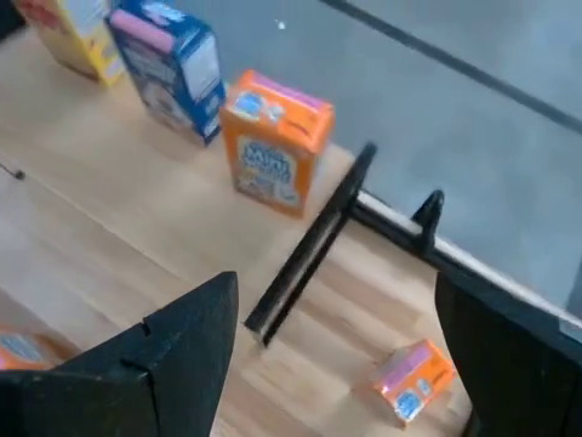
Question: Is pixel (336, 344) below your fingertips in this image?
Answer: Yes.

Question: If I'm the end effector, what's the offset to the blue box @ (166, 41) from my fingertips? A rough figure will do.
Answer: 11 centimetres to the left, then 8 centimetres up, then 21 centimetres forward.

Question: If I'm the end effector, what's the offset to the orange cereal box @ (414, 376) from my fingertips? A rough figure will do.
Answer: 9 centimetres to the right, then 20 centimetres down, then 18 centimetres forward.

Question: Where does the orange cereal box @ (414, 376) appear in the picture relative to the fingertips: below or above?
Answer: Below.

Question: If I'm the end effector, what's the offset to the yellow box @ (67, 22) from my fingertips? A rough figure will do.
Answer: 22 centimetres to the left, then 10 centimetres up, then 28 centimetres forward.

